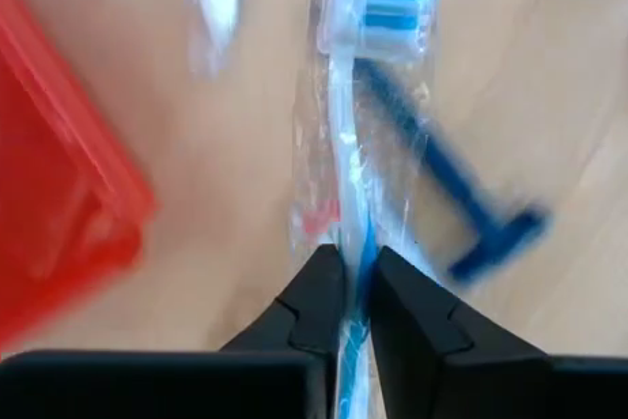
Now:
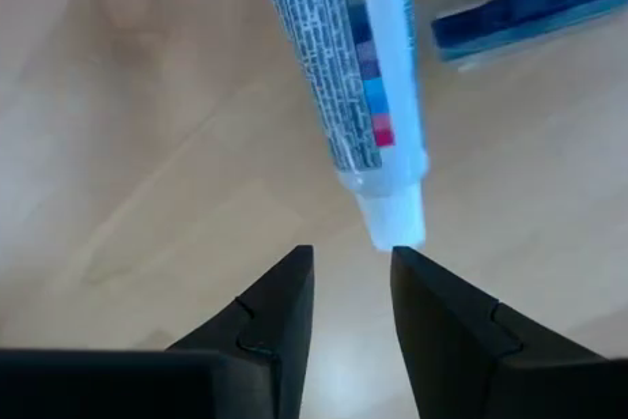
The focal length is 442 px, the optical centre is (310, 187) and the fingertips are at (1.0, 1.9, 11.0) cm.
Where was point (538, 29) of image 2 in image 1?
[504, 258]
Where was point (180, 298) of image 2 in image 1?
out of view
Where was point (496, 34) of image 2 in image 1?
[483, 265]
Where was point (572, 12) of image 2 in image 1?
[517, 245]
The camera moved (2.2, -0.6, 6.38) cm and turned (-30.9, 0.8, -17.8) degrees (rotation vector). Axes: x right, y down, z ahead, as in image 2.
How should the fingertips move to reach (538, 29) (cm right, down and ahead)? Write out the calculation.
In image 1: (504, 258)
Lens distortion: too large to triangulate
Depth by eye ≈ 9.6 cm
Right of the camera = (x - centre x) · depth / focal length = (538 - 310) · 9.6 / 442 = 5.0 cm
Down from the camera = (y - centre y) · depth / focal length = (29 - 187) · 9.6 / 442 = -3.4 cm
From the fingertips = (right, down, depth) - fingertips = (5.0, -3.4, 9.6) - (1.0, 1.9, 11.0) = (4.0, -5.3, -1.4) cm
Would closing now pinch that exact spot? no
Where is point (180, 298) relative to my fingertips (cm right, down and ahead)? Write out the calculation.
In image 1: out of view, so can't triangulate
Depth by eye ≈ 17.3 cm
Right of the camera = (x - centre x) · depth / focal length = (180 - 310) · 17.3 / 442 = -5.1 cm
Down from the camera = (y - centre y) · depth / focal length = (298 - 187) · 17.3 / 442 = 4.3 cm
From the fingertips = (right, down, depth) - fingertips = (-5.1, 4.3, 17.3) - (1.0, 1.9, 11.0) = (-6.1, 2.4, 6.3) cm
Would closing now pinch that exact spot? no
